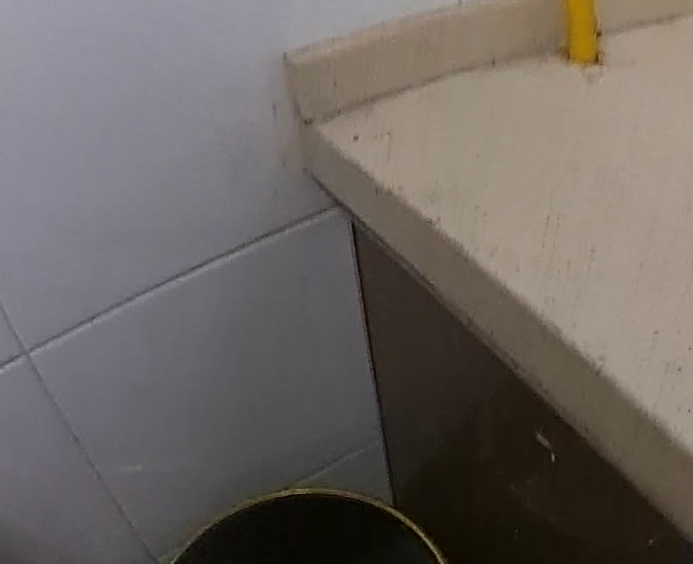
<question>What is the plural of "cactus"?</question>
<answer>Cacti or cactuses</answer>
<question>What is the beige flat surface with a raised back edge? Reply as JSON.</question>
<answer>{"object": "countertop"}</answer>
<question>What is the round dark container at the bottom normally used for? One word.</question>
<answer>Trash</answer>
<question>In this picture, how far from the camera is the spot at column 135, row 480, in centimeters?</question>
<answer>53.5 cm</answer>
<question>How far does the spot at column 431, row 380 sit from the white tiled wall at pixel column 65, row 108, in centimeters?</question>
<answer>28.6 cm</answer>
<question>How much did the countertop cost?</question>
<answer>Can't tell from the photo.</answer>
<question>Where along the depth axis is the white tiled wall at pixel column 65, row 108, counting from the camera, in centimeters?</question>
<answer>37.8 cm</answer>
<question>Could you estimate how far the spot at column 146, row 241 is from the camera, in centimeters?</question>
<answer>44.5 cm</answer>
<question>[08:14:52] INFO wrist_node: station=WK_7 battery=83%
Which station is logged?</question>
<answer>WK_7</answer>
